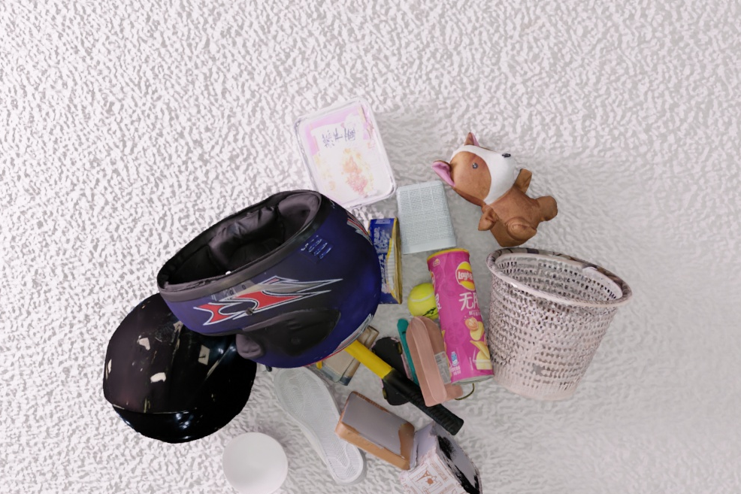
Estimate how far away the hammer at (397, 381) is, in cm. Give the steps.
Opposite edges: (347, 348), (456, 435)
Physical size across the line of sight ≈ 23.6 cm
Size in pixels = sqrt((456 - 347)^2 + (435 - 348)^2) = 139 px
Focal length ≈ 690 px
Distance = focal length * physical size / size in pixels = 690 * 23.6 / 139 = 117.2 cm
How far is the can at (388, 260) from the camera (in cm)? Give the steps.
Opposite edges: (382, 218), (391, 303)
Physical size across the line of sight ≈ 14.5 cm
Size in pixels = sqrt((391 - 382)^2 + (303 - 218)^2) = 85 px
Distance = focal length * physical size / size in pixels = 690 * 14.5 / 85 = 117.7 cm
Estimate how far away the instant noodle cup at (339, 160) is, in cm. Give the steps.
Opposite edges: (328, 107), (361, 206)
Physical size across the line of sight ≈ 17.5 cm
Size in pixels = sqrt((361 - 328)^2 + (206 - 107)^2) = 104 px
Distance = focal length * physical size / size in pixels = 690 * 17.5 / 104 = 116.1 cm
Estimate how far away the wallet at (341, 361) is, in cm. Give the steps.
Opposite edges: (319, 376), (379, 332)
Physical size across the line of sight ≈ 13.0 cm
Size in pixels = sqrt((379 - 319)^2 + (376 - 332)^2) = 74 px
Distance = focal length * physical size / size in pixels = 690 * 13.0 / 74 = 121.2 cm
